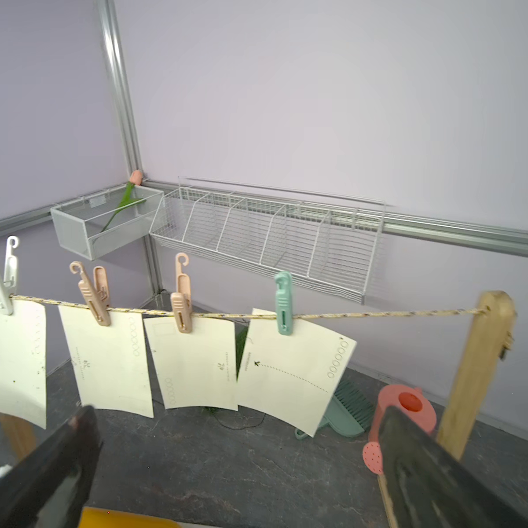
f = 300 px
**Question:** Is the teal clothespin at (284, 277) less than 230 mm away from the gripper tips or not? Write 1 for yes and 0 for no.
**Answer:** 1

**Question:** how far ahead of the gripper tips is the tan clothespin at (181, 298) along its axis
Roughly is fine.
**Answer:** Approx. 158 mm.

**Question:** The tan clothespin at (181, 298), relative to the gripper: left side or right side?
**Answer:** Left!

